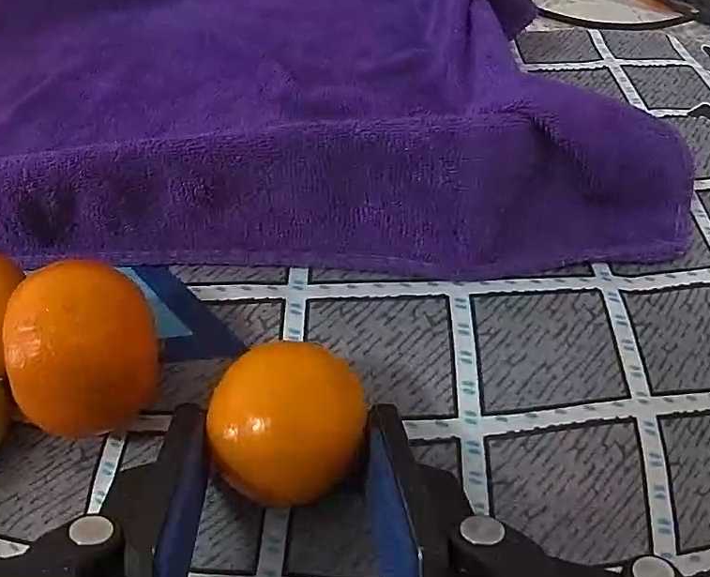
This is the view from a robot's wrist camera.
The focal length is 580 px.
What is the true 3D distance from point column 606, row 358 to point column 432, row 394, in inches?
1.8 inches

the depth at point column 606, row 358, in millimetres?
134 millimetres

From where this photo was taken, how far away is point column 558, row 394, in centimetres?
12.9 centimetres

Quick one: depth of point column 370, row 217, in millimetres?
148 millimetres

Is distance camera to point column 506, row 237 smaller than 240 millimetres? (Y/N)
Y

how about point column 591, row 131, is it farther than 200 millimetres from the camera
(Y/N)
N

